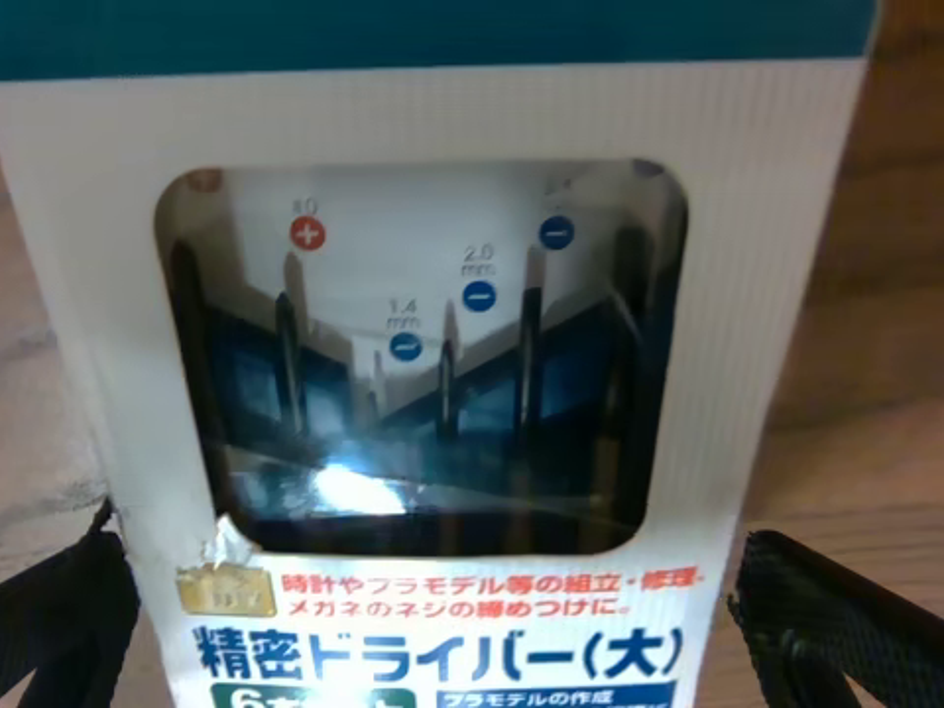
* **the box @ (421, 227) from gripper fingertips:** 53 millimeters
